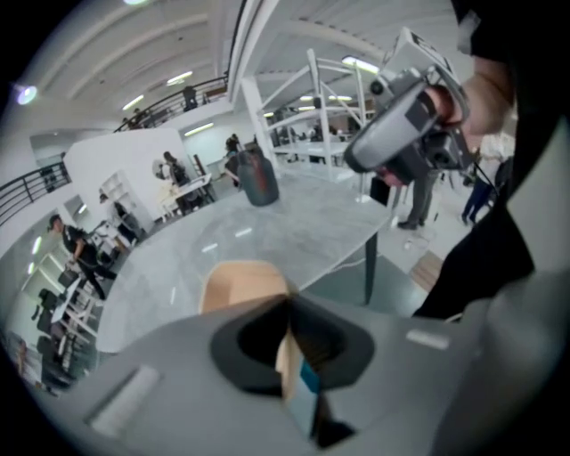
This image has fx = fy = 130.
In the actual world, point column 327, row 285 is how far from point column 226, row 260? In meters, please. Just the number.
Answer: 0.8
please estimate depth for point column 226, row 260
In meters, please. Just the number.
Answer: 0.3
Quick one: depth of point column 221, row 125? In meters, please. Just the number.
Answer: 4.0
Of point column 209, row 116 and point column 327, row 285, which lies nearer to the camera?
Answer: point column 327, row 285
